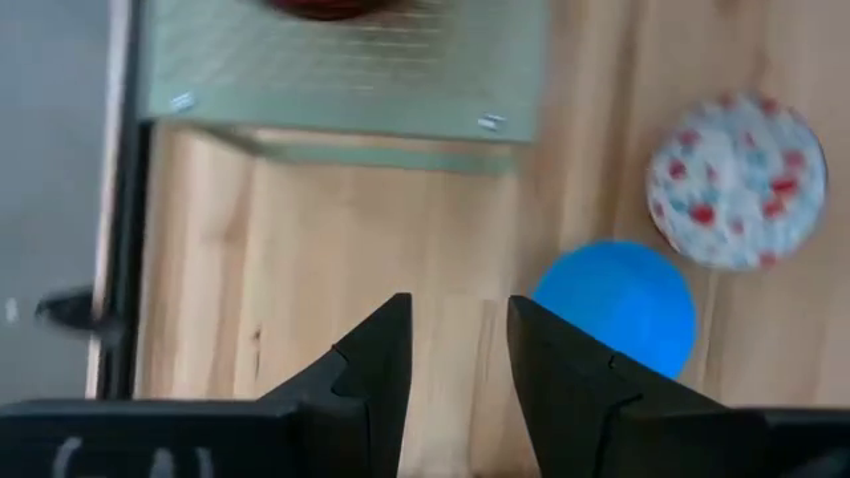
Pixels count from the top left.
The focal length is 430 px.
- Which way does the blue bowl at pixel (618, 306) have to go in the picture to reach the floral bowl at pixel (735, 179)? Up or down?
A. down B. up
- B
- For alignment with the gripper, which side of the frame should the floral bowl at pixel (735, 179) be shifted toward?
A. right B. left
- B
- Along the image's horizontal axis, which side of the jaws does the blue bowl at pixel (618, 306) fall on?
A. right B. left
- A
